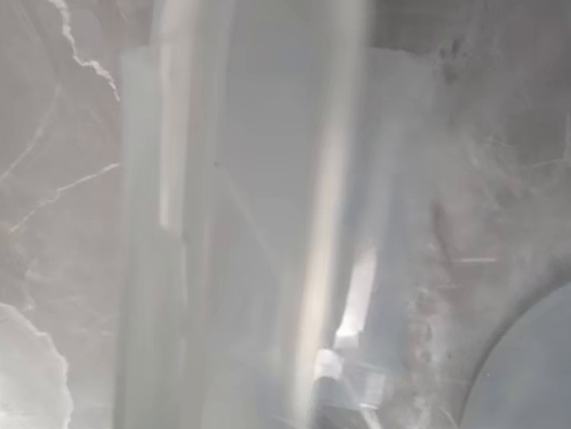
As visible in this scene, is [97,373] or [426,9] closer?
[97,373]

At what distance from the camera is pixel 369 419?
9.30 inches

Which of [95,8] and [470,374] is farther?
[470,374]

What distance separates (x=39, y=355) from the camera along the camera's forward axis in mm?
195

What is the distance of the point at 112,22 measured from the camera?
0.617ft

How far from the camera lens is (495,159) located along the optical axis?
0.782ft

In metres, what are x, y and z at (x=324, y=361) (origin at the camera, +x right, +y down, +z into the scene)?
(0.012, 0.054, 0.228)

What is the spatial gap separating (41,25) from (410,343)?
0.604 ft

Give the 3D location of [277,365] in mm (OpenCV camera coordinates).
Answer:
(-5, 55, 222)

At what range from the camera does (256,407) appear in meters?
0.221

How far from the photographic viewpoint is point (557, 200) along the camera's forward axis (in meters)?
0.248

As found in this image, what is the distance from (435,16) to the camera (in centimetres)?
22.5

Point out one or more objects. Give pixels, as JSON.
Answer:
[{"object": "clear rectangular lid", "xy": [255, 180]}]

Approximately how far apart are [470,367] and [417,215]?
0.061 meters

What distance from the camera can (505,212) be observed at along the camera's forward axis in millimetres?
242

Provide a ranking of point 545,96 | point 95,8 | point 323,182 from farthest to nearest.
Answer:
point 545,96
point 323,182
point 95,8

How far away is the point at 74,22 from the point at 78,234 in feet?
0.248

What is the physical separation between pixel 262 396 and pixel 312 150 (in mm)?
92
